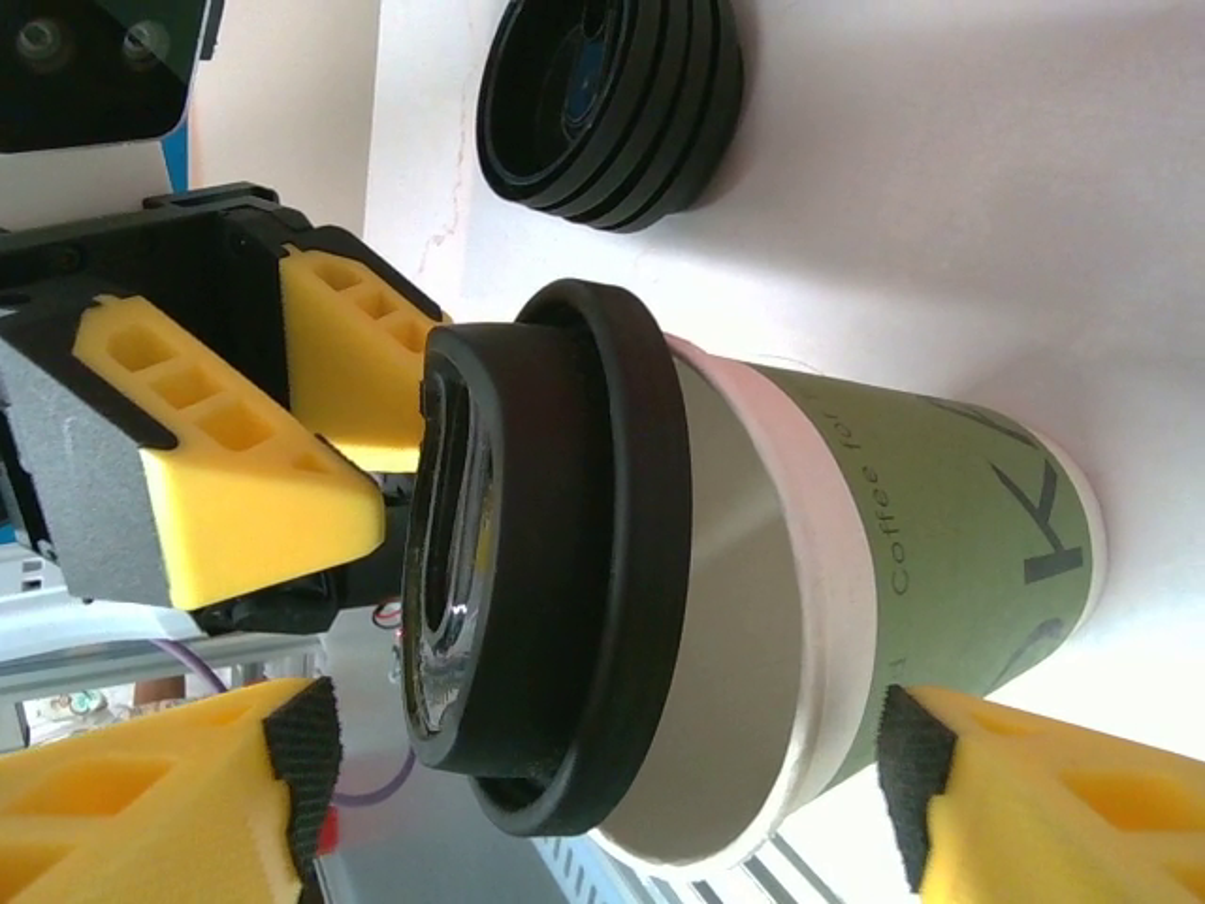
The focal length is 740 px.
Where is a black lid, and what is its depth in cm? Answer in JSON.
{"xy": [550, 522], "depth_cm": 9.1}
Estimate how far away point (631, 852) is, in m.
0.110
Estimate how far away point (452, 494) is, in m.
0.120
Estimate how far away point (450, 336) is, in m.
0.108
